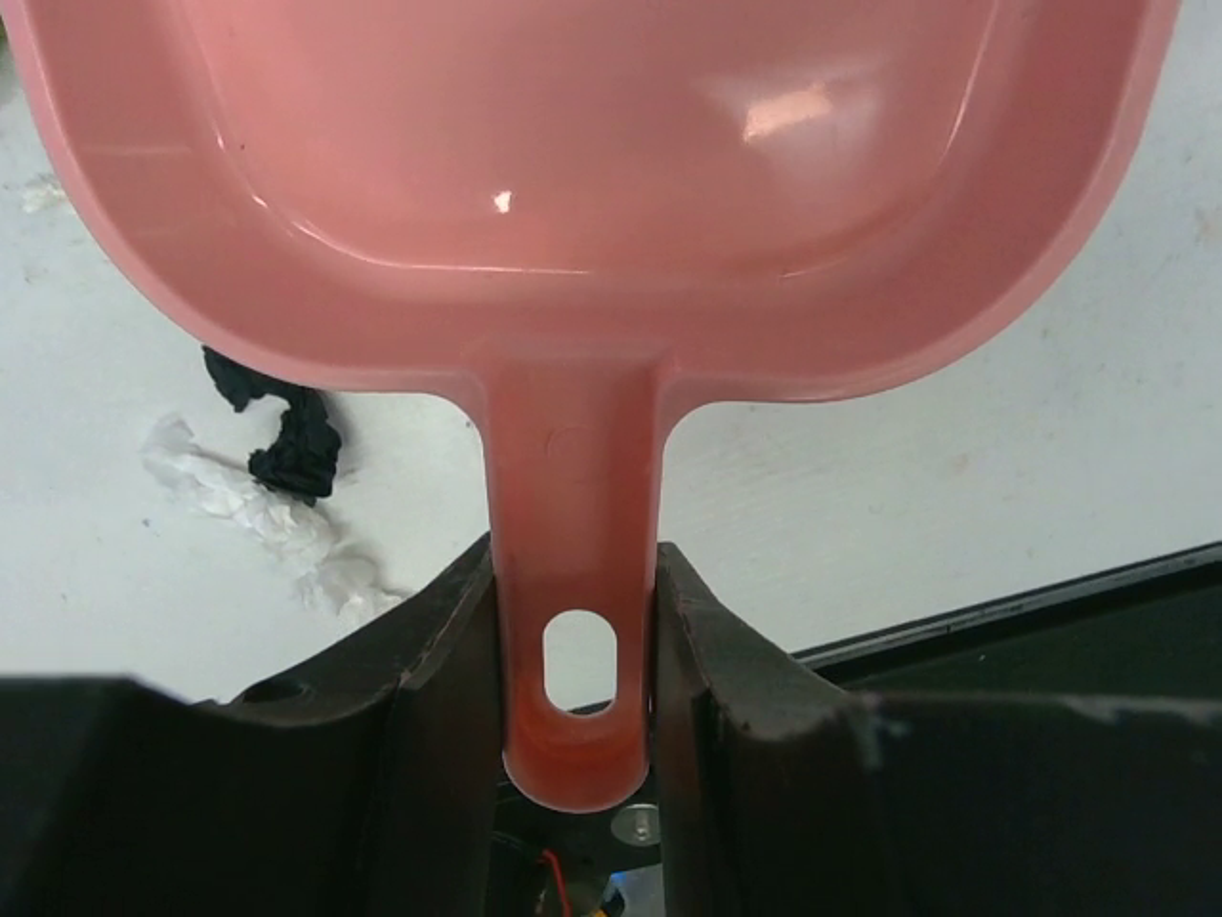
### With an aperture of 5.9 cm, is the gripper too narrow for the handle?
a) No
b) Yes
a)

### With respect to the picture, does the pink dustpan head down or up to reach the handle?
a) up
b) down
b)

